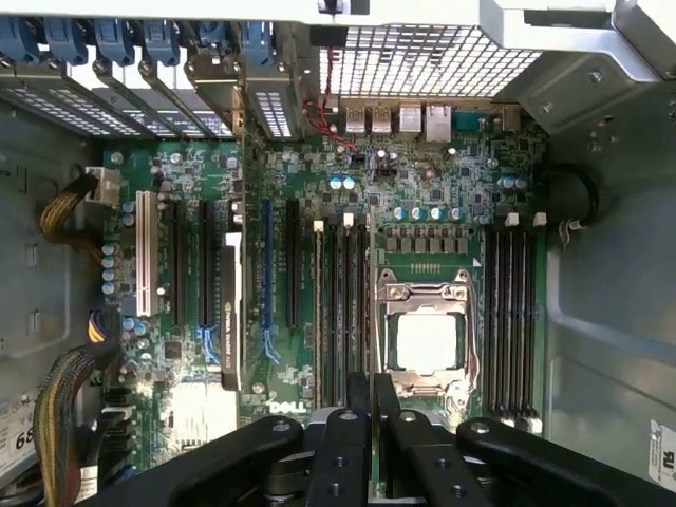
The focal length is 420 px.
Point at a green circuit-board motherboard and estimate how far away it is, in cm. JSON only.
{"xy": [315, 261], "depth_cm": 29.3}
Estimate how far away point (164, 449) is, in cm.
29.9
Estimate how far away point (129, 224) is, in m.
0.288
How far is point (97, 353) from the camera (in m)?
0.230
